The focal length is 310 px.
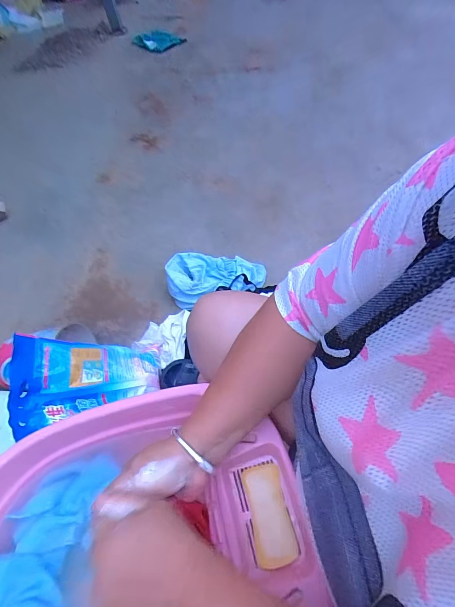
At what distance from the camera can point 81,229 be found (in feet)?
4.216

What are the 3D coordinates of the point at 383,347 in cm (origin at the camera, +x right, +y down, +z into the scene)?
(11.2, 3.2, 22.2)

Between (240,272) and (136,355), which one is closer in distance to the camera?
(136,355)

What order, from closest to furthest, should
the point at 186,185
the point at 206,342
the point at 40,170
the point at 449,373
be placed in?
the point at 449,373
the point at 206,342
the point at 186,185
the point at 40,170

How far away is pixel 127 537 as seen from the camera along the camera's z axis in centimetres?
25.3

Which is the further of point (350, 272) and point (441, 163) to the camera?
point (350, 272)

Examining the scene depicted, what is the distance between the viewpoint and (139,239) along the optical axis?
4.026ft

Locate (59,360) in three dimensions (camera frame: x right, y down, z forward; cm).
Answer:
(-39.7, 13.5, 72.8)

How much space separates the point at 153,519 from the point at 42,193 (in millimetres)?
1536

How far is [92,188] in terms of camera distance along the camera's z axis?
1.401m

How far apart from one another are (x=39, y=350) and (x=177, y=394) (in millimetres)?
441

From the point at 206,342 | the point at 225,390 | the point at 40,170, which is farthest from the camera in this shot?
the point at 40,170

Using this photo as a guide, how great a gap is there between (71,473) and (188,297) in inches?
24.56

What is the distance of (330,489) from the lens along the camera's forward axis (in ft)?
0.855

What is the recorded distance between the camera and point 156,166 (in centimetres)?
145.8

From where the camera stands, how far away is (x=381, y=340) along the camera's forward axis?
22.4 cm

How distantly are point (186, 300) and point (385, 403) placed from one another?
0.846 metres

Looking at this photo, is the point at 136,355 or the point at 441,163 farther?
the point at 136,355

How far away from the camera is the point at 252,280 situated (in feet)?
3.343

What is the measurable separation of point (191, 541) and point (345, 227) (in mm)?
1176

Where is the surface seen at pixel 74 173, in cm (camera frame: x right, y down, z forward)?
(-79.3, -67.2, 159.5)

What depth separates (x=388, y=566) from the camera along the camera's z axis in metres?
0.195

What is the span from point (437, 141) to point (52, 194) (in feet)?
7.746
